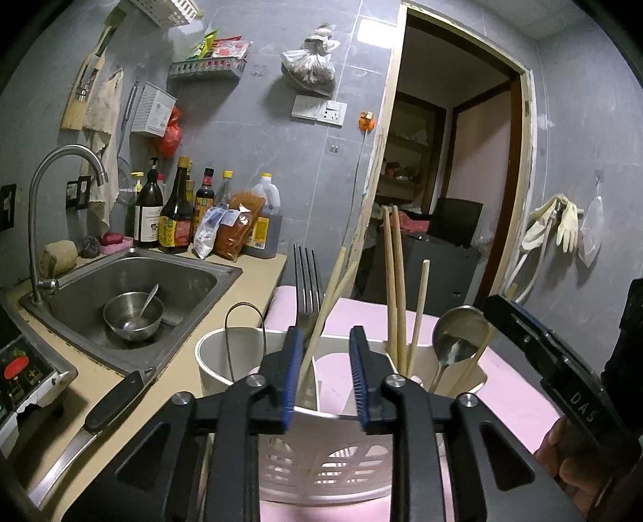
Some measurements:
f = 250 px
(1) Which of these is closer to the viewer: the white caddy @ (322, 462) or the pink cloth @ (515, 386)?
Solution: white caddy
(2) Would the bowl @ (132, 314) be farther from the viewpoint than the chopstick @ (320, 325)?
Solution: yes
(3) Calculate the distance from the ladle @ (458, 333) to the bowl @ (132, 314). Use centimetres. Just the number.
Solution: 66.5
(4) How far is the ladle @ (458, 333) from me, looking through this camera? Use centimetres. Just the number.
Solution: 15.4
(5) Which of the sink @ (193, 277) and the spot at (384, 168) is at the front, depth-wise?
Solution: sink @ (193, 277)
(6) Which one's further back, the spot at (365, 285) or the spoon @ (149, 299)?
Solution: spot at (365, 285)
(7) Which of these is closer to the viewer: the spot at (484, 333) or the spot at (345, 423)?
Solution: spot at (345, 423)
